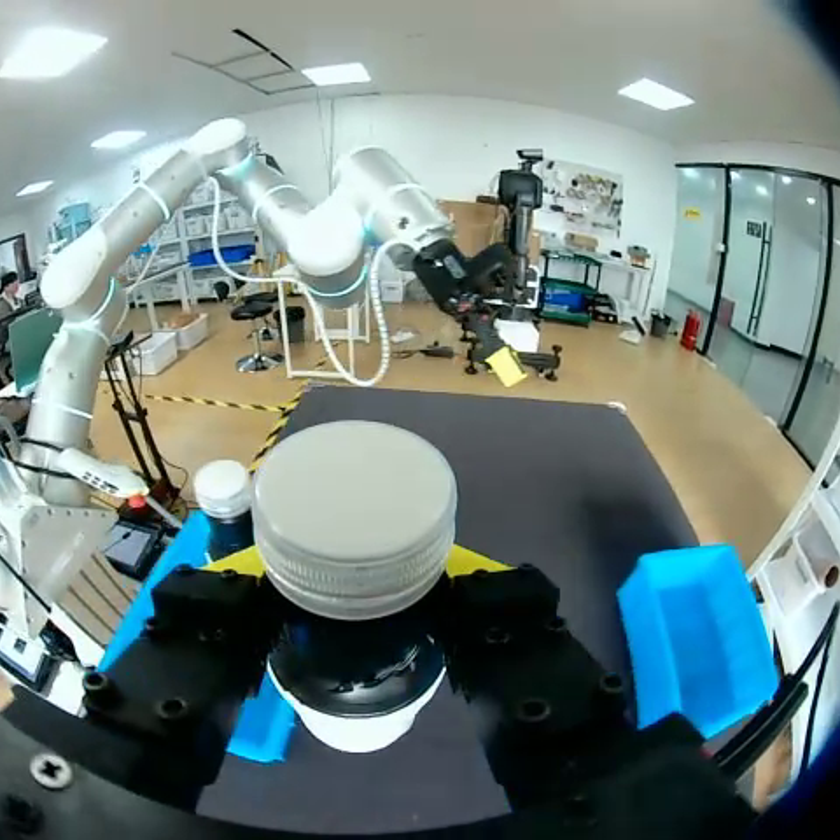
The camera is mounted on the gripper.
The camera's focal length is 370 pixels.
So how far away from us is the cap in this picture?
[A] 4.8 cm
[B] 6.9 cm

[B]

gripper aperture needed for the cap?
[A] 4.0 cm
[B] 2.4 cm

[A]

